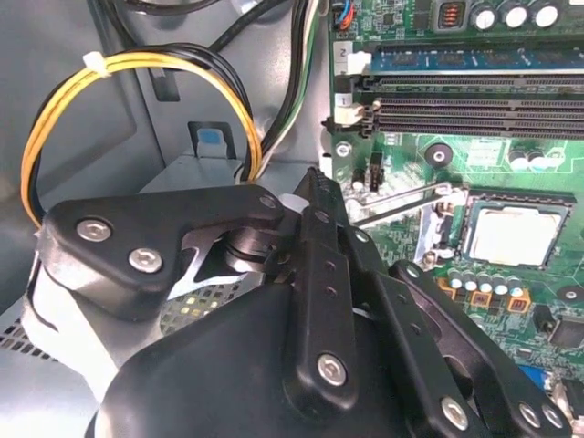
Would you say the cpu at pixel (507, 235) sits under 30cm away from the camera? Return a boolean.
True
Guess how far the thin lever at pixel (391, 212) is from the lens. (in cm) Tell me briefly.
17.7cm, roughly.
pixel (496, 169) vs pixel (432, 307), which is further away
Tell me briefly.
Pixel (496, 169), it's more distant.
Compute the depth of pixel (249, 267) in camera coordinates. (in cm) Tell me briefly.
I'd say 11.3cm.
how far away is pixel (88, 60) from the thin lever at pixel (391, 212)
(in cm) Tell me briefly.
Best guess: 13.8cm.
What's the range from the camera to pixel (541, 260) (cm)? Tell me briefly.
Somewhere near 17.2cm.
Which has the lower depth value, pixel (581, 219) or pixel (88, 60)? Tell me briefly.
Pixel (88, 60), by the look of it.
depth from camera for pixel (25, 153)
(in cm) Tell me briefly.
I'd estimate 12.5cm.
